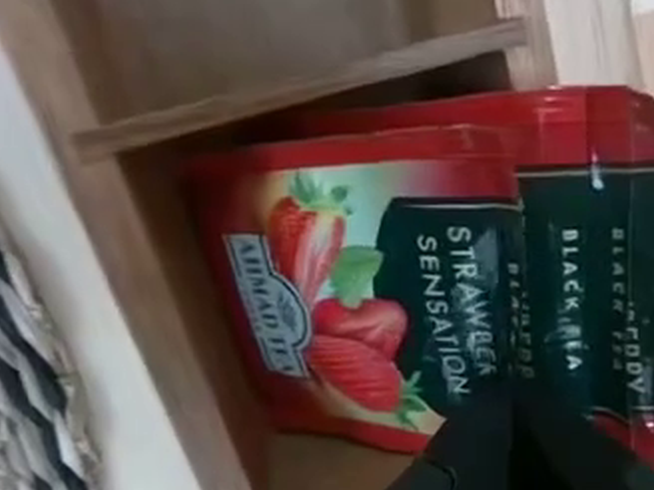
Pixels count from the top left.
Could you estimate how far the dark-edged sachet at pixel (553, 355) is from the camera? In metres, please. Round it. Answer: Roughly 0.09 m from the viewpoint.
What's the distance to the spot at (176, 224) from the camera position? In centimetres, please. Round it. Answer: Its depth is about 12 cm.
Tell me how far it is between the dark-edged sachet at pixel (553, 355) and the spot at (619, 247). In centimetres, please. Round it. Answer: Looks like 2 cm.
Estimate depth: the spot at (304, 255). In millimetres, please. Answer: The depth is 110 mm.
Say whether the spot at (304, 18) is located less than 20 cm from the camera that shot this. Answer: Yes.
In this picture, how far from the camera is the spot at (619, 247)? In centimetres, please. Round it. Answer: I'd say 9 cm.
